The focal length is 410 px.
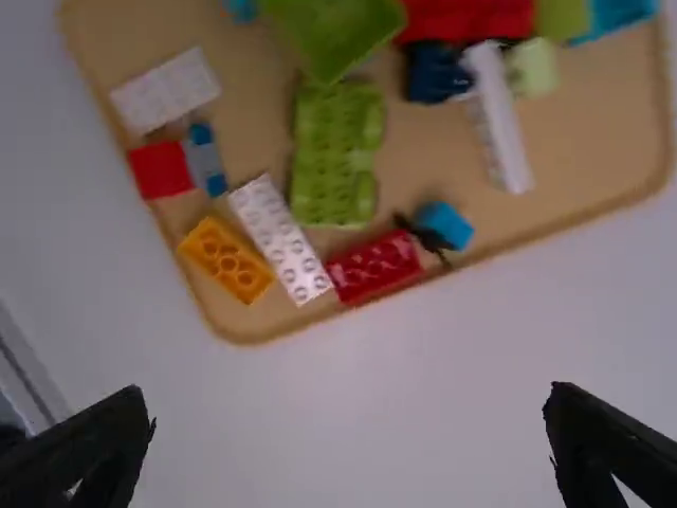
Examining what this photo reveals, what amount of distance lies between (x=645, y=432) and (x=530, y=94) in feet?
0.841

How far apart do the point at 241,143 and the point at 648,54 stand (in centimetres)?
30.1

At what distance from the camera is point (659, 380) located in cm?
38.7

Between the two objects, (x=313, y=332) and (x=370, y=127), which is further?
(x=313, y=332)

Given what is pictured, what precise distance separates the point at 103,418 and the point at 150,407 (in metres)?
0.297

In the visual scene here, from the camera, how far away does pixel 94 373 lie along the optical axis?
322 millimetres

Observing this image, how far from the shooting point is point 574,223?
331 millimetres

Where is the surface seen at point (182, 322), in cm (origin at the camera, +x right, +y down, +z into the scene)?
(-12.8, 5.0, 31.9)

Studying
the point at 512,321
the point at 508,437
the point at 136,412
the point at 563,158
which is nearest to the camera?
the point at 136,412

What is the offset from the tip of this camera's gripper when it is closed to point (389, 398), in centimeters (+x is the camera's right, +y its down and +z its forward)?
(3.6, 8.8, 26.4)

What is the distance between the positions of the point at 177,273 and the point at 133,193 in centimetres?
6.5

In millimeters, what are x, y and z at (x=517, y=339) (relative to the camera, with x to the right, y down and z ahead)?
(148, 70, 358)

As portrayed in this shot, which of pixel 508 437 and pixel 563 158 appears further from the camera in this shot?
pixel 508 437

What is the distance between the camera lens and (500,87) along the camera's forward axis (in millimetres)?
267

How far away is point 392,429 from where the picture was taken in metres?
0.367

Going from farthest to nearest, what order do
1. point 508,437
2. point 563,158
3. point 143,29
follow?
1. point 508,437
2. point 563,158
3. point 143,29

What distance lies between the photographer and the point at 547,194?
12.66 inches

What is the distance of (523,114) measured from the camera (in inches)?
11.92

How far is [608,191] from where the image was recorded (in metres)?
0.326

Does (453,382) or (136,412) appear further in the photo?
(453,382)

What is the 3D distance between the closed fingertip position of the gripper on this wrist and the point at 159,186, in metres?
0.224

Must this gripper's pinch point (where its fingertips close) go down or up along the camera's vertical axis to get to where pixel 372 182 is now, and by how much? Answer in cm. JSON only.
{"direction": "up", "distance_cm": 8.6}

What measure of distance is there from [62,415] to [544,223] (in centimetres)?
41.2

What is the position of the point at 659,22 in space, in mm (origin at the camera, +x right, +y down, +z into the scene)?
(226, -171, 298)

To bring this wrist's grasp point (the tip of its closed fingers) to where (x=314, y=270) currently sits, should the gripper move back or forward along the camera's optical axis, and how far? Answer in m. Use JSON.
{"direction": "forward", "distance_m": 0.211}

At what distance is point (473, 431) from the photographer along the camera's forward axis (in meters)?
0.378

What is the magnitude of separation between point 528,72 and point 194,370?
32.6cm
